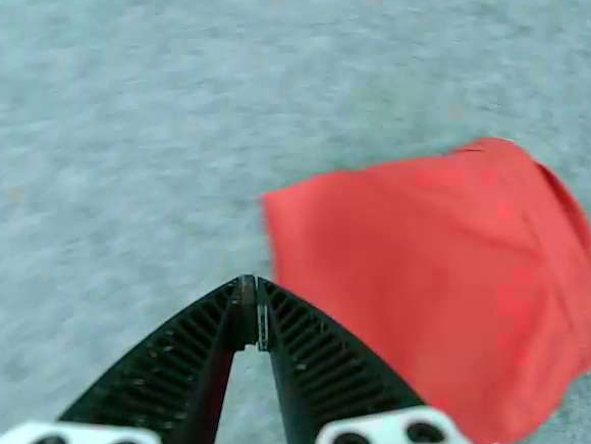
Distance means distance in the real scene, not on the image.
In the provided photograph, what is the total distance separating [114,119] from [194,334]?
0.622 feet

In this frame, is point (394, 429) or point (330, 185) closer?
point (394, 429)

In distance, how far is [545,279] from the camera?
26.0cm

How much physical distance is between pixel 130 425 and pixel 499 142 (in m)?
0.27

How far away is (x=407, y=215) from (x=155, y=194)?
0.14 m

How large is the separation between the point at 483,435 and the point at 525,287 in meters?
0.08

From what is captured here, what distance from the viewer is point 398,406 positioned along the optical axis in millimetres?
84

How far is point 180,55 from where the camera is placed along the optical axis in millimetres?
274

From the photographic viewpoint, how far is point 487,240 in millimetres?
265

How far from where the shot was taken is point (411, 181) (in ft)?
0.88

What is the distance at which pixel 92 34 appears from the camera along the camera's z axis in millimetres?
266

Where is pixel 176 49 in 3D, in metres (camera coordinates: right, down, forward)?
(-0.071, -0.104, 0.275)

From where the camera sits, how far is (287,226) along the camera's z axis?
25.4cm

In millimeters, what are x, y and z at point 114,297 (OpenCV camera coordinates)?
(-93, 39, 235)

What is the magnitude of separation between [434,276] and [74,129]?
0.21 metres

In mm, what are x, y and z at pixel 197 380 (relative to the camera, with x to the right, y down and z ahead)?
(-20, 31, 92)

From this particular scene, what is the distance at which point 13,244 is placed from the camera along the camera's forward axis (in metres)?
0.23

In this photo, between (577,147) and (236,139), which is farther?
(577,147)

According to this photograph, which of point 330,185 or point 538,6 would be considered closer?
point 330,185

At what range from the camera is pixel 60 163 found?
0.805 feet

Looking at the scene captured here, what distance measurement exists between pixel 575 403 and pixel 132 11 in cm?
34.3

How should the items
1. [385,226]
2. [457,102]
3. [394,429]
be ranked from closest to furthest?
[394,429] < [385,226] < [457,102]

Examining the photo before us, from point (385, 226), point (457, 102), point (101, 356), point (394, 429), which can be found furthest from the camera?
point (457, 102)
